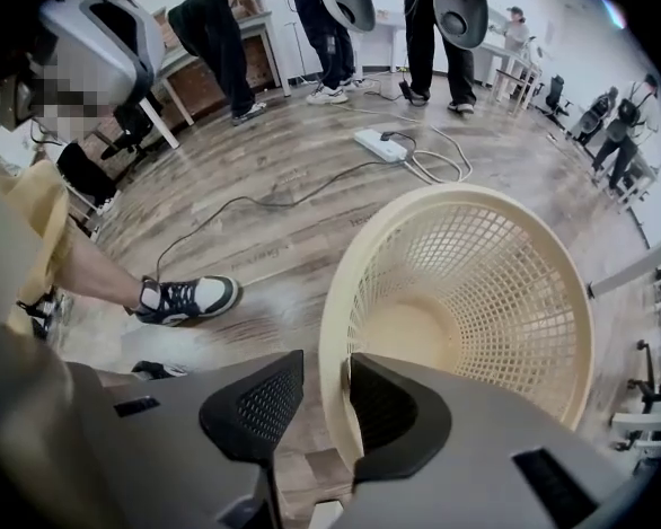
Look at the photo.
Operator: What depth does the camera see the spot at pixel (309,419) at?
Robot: 26.7 centimeters.
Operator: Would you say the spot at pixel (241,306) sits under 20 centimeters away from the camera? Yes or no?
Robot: no
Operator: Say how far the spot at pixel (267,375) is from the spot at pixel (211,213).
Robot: roughly 67.0 centimeters
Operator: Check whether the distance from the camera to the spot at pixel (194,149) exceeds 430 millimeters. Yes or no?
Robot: yes
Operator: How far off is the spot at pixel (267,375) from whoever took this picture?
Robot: I'd say 7.4 centimeters.
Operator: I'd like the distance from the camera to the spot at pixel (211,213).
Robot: Depth: 54.2 centimeters.
